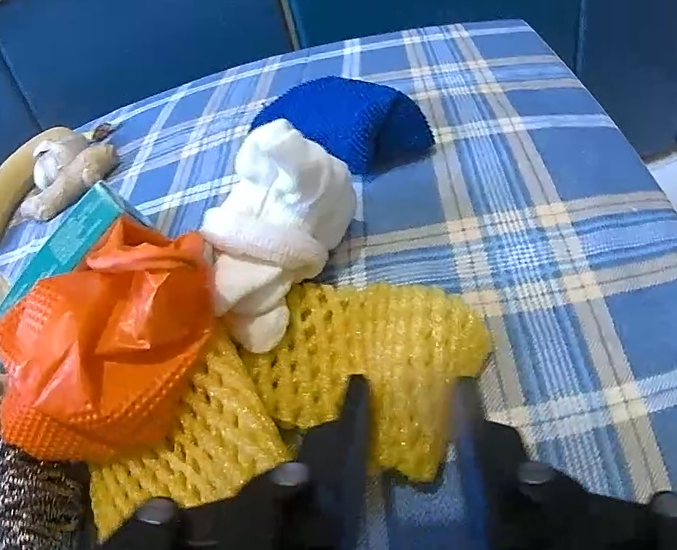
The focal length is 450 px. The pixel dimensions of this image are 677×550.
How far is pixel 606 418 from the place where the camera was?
0.114 metres

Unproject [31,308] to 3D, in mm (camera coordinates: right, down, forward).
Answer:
(-102, 11, 121)

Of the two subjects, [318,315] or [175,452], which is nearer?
[175,452]

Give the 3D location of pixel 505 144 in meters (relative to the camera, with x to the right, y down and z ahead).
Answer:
(0.081, -0.066, 0.203)

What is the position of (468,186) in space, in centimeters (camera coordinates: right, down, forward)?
(5.8, -4.0, 19.2)

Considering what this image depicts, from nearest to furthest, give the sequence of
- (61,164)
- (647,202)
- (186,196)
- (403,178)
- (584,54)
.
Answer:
(647,202)
(403,178)
(186,196)
(61,164)
(584,54)

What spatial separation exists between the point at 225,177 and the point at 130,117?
0.618 ft

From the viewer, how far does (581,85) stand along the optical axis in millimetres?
230

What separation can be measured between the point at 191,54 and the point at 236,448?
0.546 m

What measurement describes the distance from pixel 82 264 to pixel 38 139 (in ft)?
0.967

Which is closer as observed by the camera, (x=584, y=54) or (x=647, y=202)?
(x=647, y=202)

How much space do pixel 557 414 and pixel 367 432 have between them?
2.45 inches

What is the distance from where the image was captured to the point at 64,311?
0.116 meters

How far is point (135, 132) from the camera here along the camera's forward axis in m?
0.327

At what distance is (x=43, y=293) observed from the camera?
122 millimetres

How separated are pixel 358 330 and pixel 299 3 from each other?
51.2 centimetres

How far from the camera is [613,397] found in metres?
0.117

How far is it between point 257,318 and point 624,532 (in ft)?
0.391

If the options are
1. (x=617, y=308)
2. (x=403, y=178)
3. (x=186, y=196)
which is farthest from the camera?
(x=186, y=196)

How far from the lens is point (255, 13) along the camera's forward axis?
1.623 feet

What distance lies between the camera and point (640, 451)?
0.340 ft

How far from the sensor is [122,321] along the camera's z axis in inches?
4.57

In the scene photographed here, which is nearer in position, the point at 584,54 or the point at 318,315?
the point at 318,315
